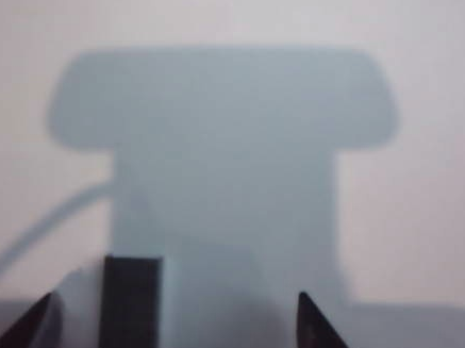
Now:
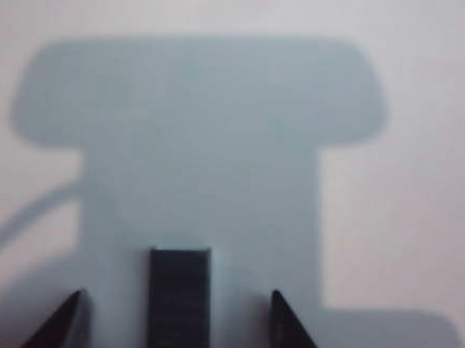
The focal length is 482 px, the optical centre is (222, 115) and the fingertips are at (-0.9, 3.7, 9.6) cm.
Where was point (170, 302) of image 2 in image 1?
[122, 306]
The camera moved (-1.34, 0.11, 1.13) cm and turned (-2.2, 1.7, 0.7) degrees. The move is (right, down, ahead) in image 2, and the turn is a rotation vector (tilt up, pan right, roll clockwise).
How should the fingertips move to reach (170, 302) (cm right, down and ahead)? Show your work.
Match in image 1: (122, 306)
Lens distortion: small
Corrected for the turn = (122, 306) rotated by (2.2, -1.7, -0.7) degrees = (111, 287)
Shift in x = 111 - 170 = -59 px
Pixels from centre = 111 - 222 = -111 px
Depth = (focal length × move right - pixels from centre × move ahead) / shift = (482 × (-1.34) - (-111) × 1.13) / (-59) = (-645.88 - (-125.43)) / (-59) = -520.45 / (-59) = 8.8 cm
Right of the camera = (x - centre x) × depth / focal length = (170 - 222) × 8.8 / 482 = -0.9 cm
Down from the camera = (y - centre y) × depth / focal length = (302 - 115) × 8.8 / 482 = 3.4 cm
From the fingertips = (right, down, depth) - fingertips = (-0.9, 3.4, 8.8) - (-0.9, 3.7, 9.6) = (0.0, -0.3, -0.8) cm
Would closing now pinch that exact spot? yes
